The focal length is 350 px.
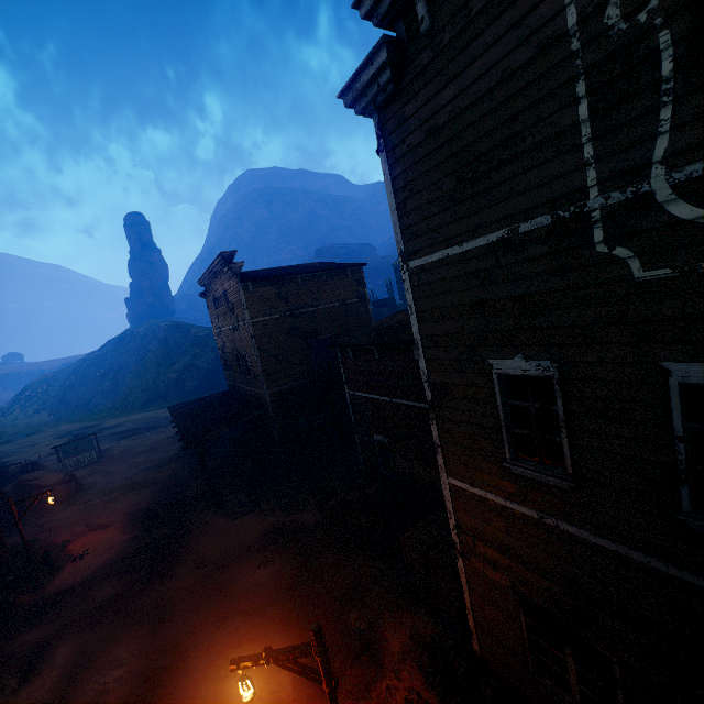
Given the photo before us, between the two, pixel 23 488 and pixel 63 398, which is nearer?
pixel 23 488

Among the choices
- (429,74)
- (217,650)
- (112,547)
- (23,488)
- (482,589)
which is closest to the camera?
(429,74)

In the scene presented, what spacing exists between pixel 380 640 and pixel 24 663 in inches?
437

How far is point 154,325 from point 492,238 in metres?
84.0

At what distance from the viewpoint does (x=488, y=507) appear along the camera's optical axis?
19.4 feet

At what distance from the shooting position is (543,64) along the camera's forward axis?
146 inches

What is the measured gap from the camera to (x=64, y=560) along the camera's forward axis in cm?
1605

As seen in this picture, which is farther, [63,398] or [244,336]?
[63,398]

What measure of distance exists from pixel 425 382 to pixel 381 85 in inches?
191

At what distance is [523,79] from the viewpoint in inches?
154

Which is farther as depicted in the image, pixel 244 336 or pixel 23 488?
pixel 23 488

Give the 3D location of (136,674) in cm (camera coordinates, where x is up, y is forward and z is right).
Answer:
(-883, 962, -588)

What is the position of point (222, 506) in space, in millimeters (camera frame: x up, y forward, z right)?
(-7944, 18094, -6644)

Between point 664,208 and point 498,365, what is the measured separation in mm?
2486

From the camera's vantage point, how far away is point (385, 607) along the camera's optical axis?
397 inches

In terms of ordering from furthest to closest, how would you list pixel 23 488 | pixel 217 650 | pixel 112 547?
pixel 23 488, pixel 112 547, pixel 217 650

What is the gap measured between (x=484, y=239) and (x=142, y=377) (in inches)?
2685

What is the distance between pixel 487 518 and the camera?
236 inches

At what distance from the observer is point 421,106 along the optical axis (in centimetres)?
510

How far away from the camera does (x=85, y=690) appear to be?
373 inches

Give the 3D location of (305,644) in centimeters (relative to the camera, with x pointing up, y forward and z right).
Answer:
(-501, 604, -80)

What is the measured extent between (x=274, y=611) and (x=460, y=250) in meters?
11.7

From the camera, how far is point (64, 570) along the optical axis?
50.5ft
